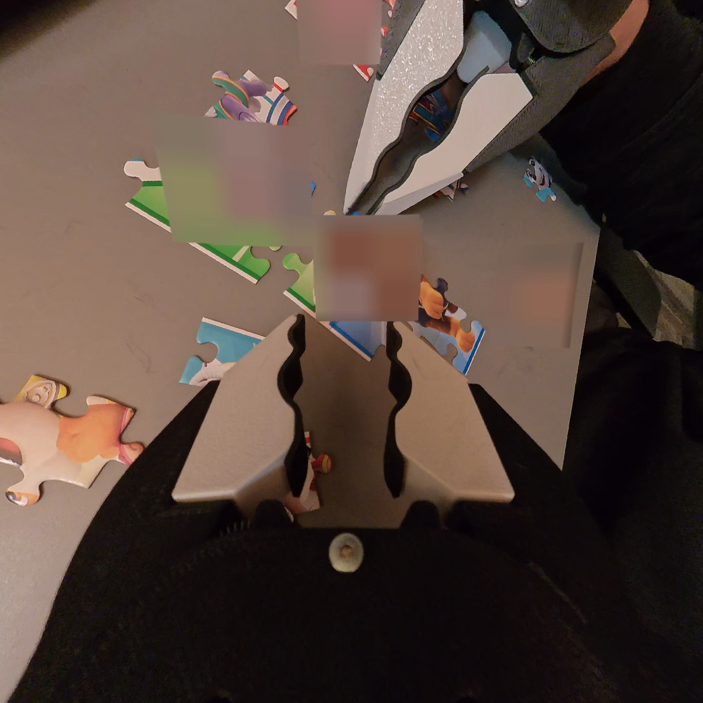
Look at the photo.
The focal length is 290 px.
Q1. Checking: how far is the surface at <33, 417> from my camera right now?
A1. 11.3 centimetres

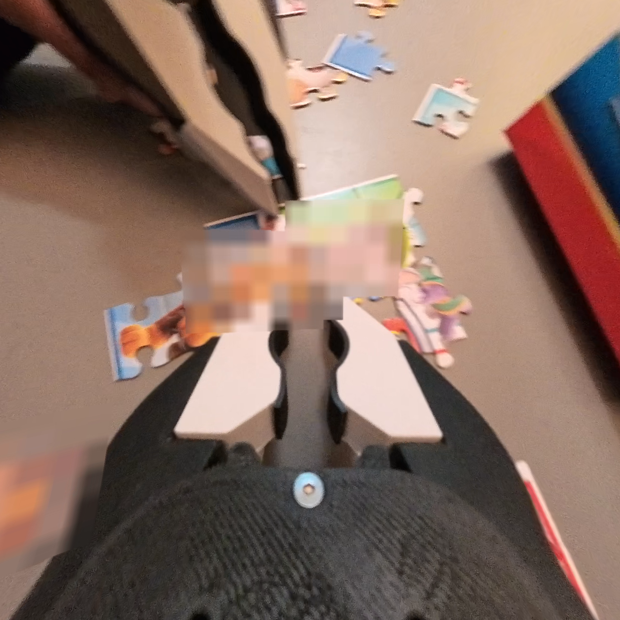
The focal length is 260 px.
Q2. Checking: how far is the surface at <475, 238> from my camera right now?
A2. 16.7 centimetres

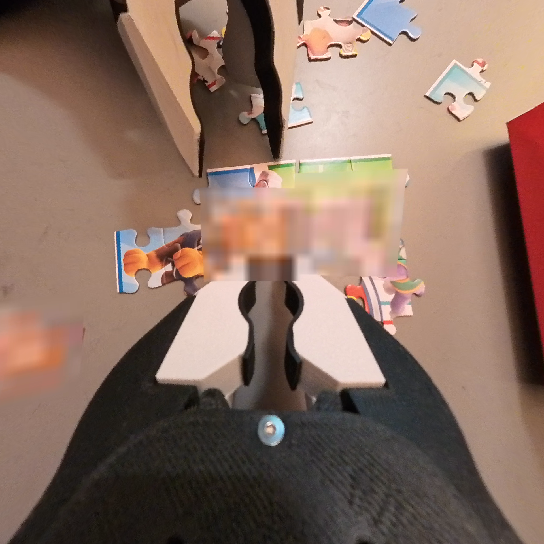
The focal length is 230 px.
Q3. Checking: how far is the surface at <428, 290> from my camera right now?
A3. 15.8 centimetres

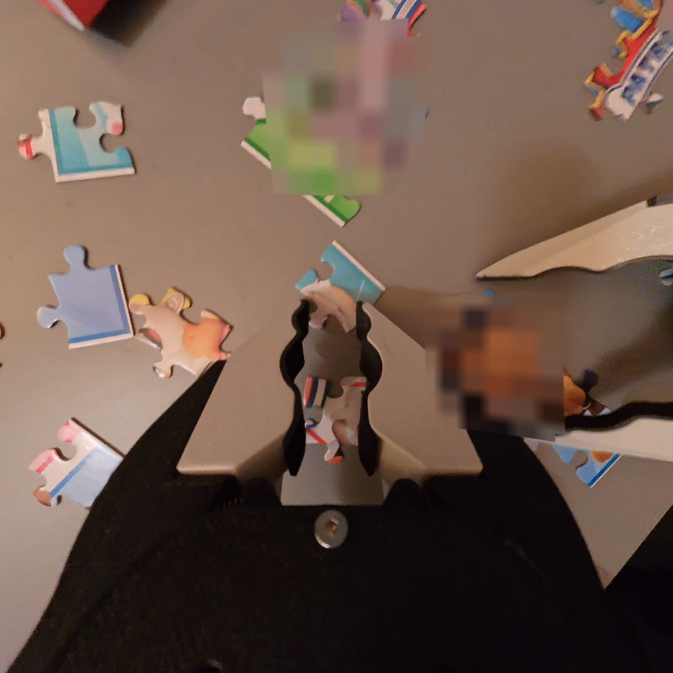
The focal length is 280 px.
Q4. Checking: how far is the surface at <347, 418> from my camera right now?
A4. 15.9 centimetres

